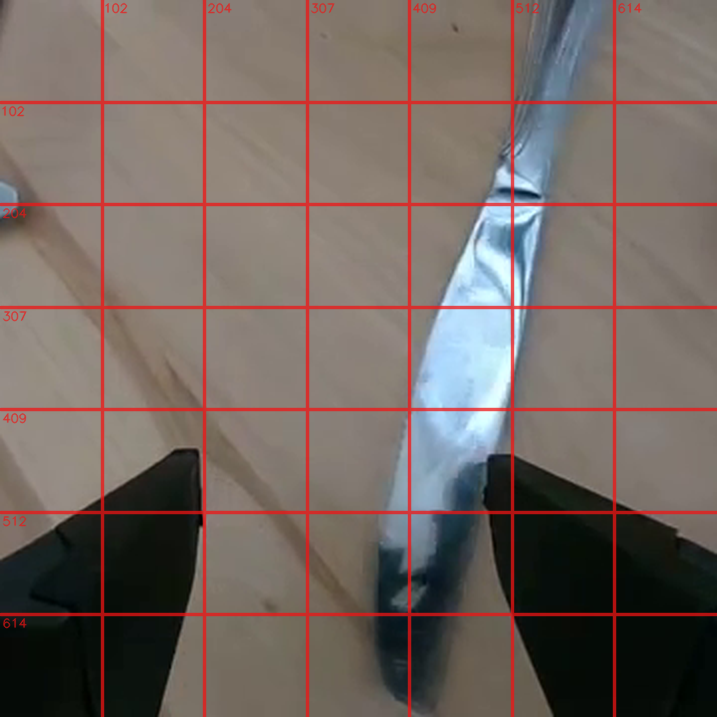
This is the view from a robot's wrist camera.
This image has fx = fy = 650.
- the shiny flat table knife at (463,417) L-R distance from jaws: right by 1.0 inches
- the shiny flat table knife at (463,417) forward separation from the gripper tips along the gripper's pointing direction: 1.0 inches
